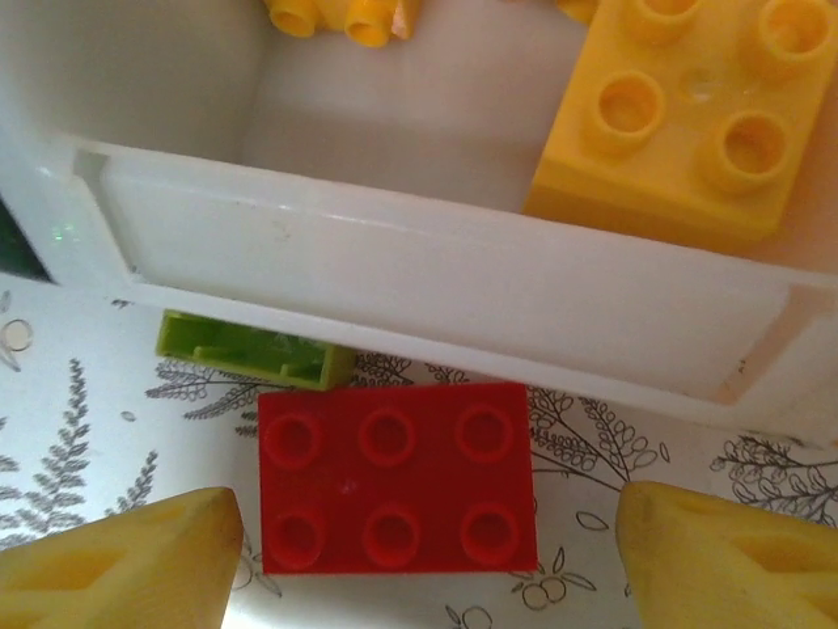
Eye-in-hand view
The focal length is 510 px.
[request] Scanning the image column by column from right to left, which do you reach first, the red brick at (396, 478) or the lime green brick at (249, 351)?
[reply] the red brick
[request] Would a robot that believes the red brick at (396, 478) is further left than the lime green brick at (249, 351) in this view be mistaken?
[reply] yes
